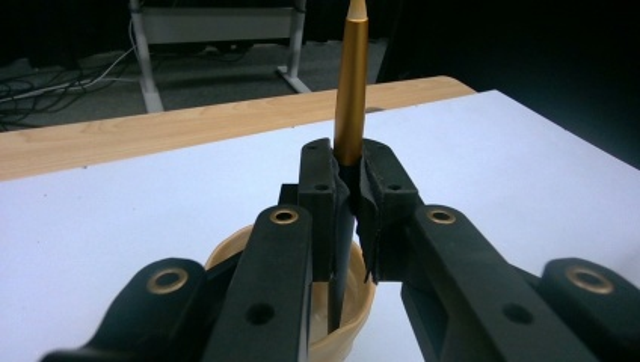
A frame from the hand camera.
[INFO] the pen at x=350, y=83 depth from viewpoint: 3.9 inches.
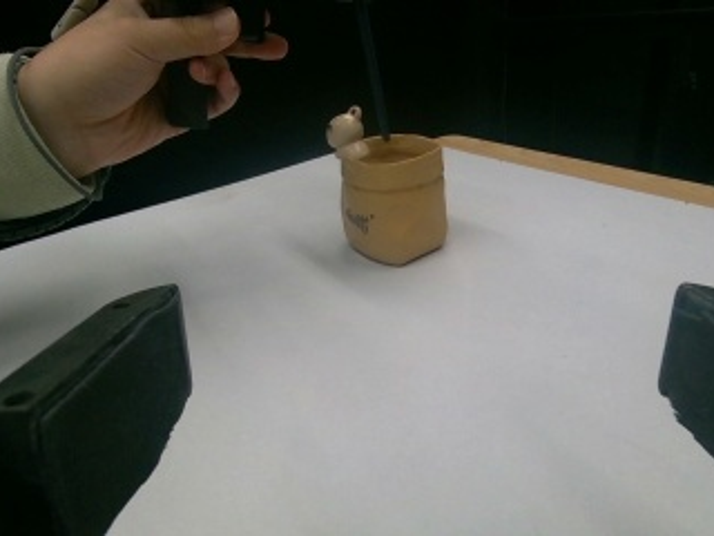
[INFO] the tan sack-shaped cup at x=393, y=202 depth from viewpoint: 13.0 inches.
